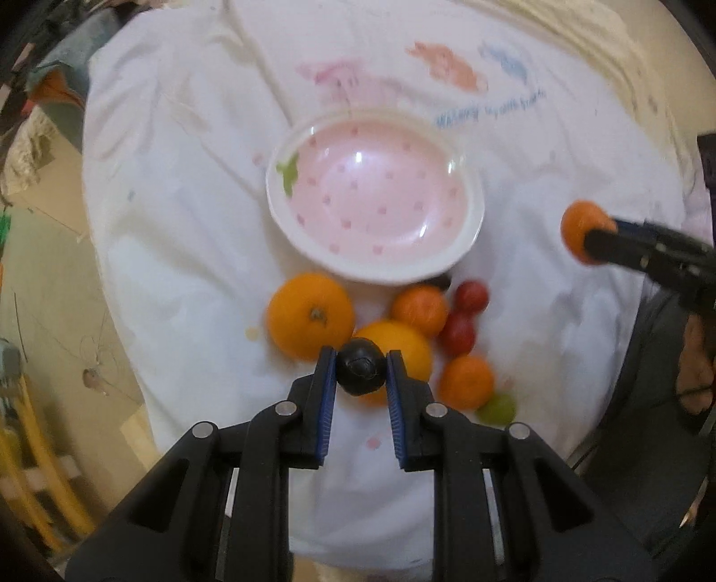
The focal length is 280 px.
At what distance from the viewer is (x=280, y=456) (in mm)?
61

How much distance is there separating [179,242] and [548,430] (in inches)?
16.01

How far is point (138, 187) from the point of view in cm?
19.7

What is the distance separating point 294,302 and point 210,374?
94 mm

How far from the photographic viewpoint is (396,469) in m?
0.189

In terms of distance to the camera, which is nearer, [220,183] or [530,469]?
[530,469]

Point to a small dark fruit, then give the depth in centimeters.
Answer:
(360, 366), 11.3 centimeters

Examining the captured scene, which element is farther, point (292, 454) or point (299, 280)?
point (299, 280)

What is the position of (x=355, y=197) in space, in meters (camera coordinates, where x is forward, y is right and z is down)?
(0.261, -0.005, -0.088)

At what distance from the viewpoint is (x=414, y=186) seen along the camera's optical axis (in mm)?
273

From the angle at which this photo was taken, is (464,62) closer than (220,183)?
No

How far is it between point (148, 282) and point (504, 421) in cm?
34.6

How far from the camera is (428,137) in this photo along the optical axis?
271 mm

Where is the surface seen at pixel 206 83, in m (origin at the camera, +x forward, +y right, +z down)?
(0.256, -0.210, -0.280)

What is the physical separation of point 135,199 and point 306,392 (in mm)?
262

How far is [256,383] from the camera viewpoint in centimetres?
19.3

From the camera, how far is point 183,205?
0.207 metres

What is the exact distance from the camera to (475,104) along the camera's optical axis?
0.978 feet
